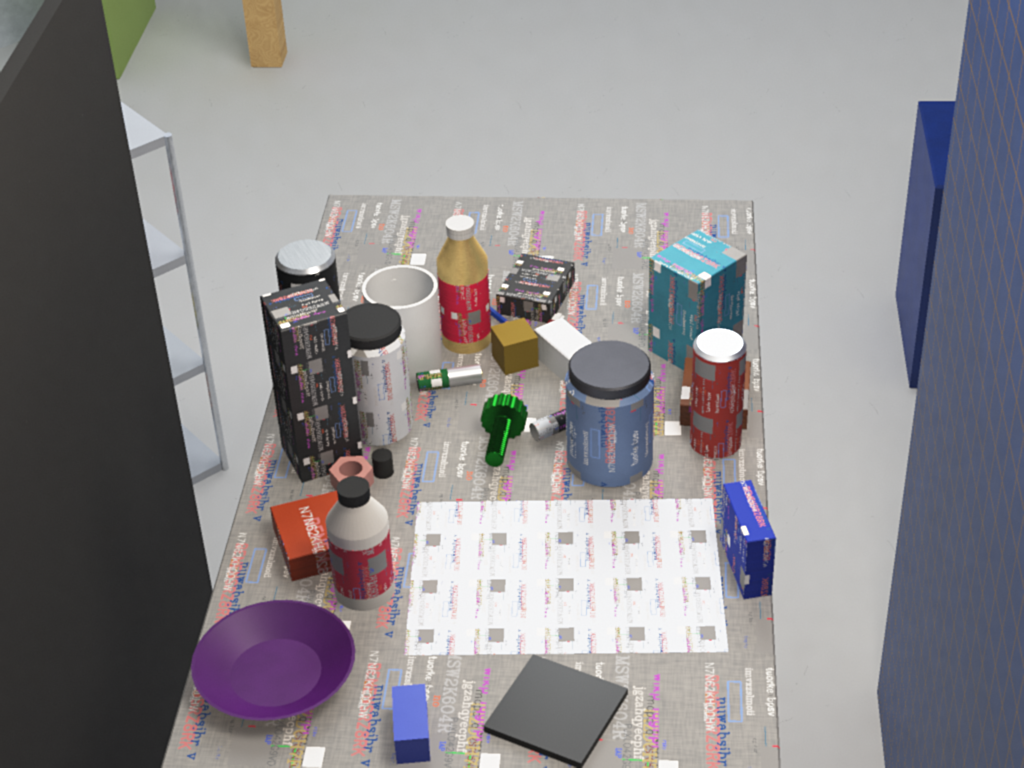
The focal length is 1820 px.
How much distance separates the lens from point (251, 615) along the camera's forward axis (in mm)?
1695

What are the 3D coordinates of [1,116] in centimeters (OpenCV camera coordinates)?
(-52.1, -27.3, 185.5)

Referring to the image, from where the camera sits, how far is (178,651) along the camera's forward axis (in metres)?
2.590

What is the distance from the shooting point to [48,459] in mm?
2021

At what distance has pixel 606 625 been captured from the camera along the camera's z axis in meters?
1.694

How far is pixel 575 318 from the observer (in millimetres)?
2078

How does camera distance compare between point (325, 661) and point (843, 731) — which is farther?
point (843, 731)

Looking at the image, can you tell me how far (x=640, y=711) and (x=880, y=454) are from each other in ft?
5.685

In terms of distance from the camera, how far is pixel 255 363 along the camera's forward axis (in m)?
3.521

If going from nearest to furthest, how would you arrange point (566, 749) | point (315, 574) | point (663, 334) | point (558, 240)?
point (566, 749), point (315, 574), point (663, 334), point (558, 240)

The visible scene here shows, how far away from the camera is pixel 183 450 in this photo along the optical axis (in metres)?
2.593

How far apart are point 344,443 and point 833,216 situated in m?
2.214

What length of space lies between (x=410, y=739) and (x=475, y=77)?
3.026 meters

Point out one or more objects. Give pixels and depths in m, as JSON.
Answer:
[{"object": "bottle", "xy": [360, 547], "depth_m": 1.670}, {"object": "cap", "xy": [382, 463], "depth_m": 1.855}]

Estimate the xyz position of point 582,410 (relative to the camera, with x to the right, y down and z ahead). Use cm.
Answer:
(6.9, 2.6, 179.0)

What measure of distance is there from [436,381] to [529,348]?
109mm

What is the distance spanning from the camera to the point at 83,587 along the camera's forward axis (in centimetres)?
215.4

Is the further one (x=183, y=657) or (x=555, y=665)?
(x=183, y=657)
